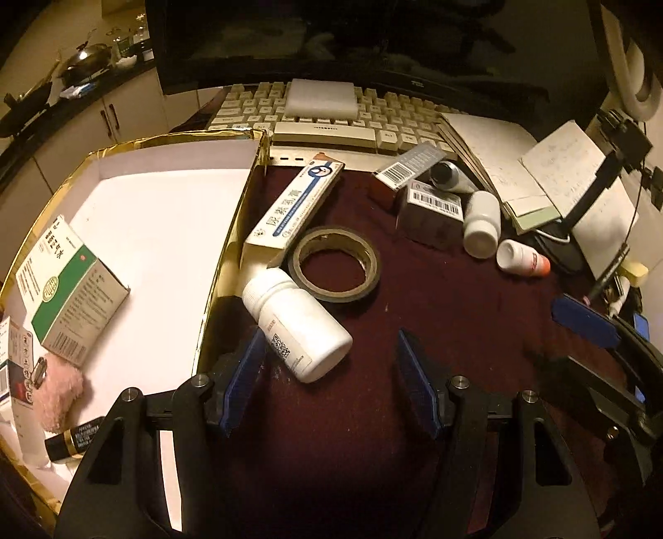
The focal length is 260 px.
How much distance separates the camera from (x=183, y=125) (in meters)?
0.279

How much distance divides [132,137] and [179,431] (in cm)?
129.0

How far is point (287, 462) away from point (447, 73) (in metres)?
0.427

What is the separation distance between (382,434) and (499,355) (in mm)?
98

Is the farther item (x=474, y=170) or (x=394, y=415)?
(x=474, y=170)

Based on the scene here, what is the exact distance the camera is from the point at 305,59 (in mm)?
236

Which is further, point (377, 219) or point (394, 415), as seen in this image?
point (377, 219)

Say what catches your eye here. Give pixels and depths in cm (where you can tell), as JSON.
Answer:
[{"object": "white pill bottle", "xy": [298, 324], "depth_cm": 11.5}, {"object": "green-and-white box", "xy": [70, 290]}, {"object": "long white-and-blue box", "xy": [294, 207], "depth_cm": 17.0}, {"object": "gold-rimmed white tray", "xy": [232, 231], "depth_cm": 13.4}, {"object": "tape roll", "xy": [335, 265], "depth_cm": 17.2}, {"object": "pink puff", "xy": [62, 390]}]

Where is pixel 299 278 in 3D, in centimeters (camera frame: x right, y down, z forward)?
(-1.6, 0.4, 14.2)

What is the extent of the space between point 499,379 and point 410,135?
24.8cm

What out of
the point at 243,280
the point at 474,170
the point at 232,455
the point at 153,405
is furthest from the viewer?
the point at 474,170

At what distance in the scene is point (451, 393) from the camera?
0.070 m

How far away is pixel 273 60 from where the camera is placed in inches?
9.21

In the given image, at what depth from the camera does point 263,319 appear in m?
0.119

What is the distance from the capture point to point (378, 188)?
7.81 inches

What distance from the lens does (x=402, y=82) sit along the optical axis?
0.861 ft

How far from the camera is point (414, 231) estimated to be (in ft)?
0.607

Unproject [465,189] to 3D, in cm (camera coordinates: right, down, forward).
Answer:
(11.8, -7.1, 19.0)
